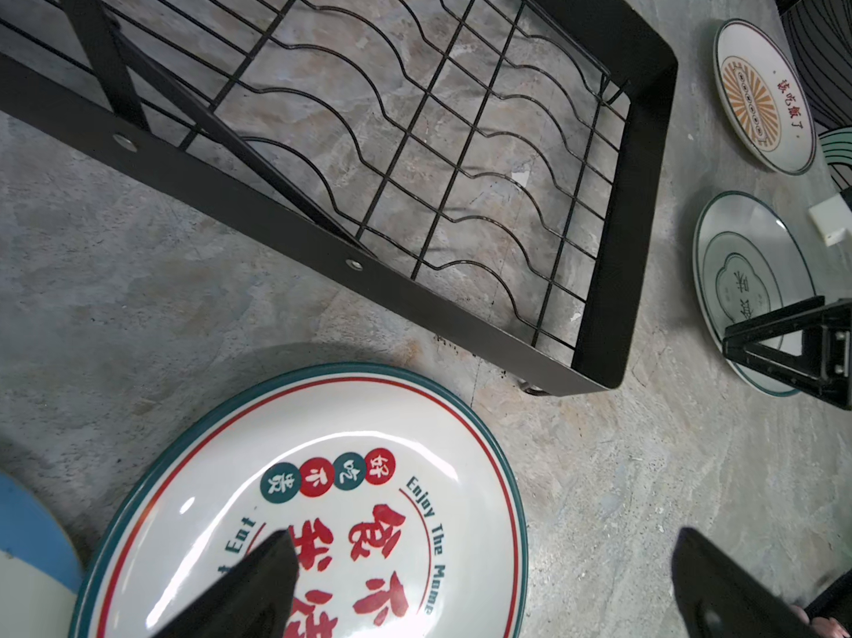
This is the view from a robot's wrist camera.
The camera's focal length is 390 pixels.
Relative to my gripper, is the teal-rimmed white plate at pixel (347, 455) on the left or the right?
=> left
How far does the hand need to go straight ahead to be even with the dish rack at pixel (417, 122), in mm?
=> roughly 228 millimeters
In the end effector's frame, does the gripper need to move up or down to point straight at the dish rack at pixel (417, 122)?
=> up
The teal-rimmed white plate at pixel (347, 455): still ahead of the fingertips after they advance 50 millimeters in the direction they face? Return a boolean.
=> true
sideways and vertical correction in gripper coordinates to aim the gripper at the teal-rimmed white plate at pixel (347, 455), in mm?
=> left by 72 millimeters, down by 69 millimeters
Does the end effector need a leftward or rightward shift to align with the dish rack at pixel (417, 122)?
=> left
